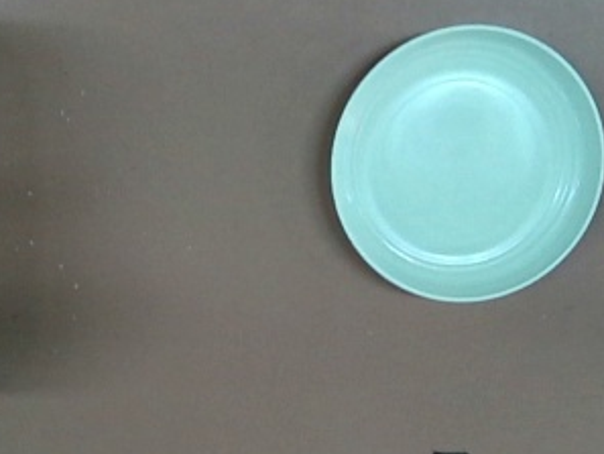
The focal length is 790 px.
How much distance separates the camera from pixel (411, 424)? Around 63.3 centimetres
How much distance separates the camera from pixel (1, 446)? Around 60.1 centimetres
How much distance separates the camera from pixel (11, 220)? Around 56.5 centimetres
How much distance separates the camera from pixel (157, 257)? Around 58.3 centimetres
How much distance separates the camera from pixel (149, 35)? Around 54.8 centimetres
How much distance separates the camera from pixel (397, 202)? Around 58.4 centimetres
